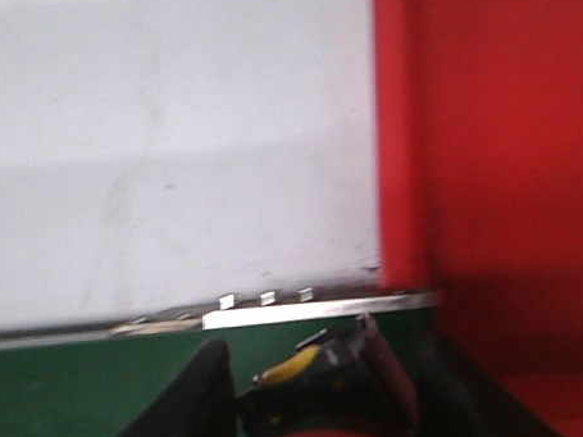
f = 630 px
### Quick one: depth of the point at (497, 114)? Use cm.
Depth: 27.7 cm.

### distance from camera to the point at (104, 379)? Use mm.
Looks like 219 mm.

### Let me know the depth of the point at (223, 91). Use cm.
29.5 cm, roughly.

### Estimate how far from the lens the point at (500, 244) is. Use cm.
It's 27.0 cm away.

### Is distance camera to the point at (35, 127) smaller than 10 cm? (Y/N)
N.

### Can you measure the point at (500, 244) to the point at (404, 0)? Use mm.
Roughly 111 mm in a straight line.

